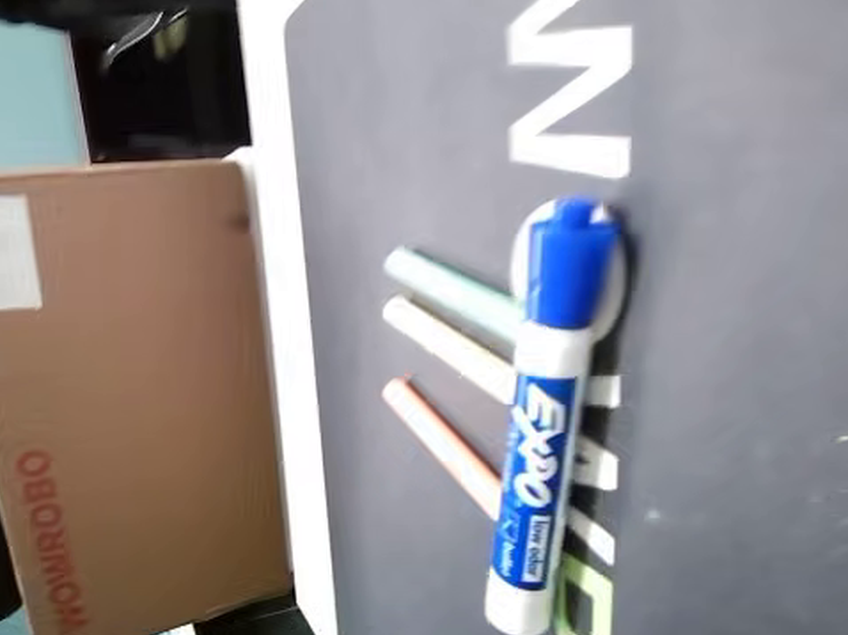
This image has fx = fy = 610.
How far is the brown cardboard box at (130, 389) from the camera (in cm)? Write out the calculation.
Actual span ≈ 36.4 cm
Endpoints: (79, 169), (185, 624)
Apparent span = √((185 − 79)² + (624 − 169)²) = 467 px
Depth = focal length × actual span / apparent span = 610 × 36.4 / 467 = 47.5 cm
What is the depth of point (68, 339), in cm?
42.4
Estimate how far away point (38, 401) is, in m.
0.427
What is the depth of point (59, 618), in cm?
47.7
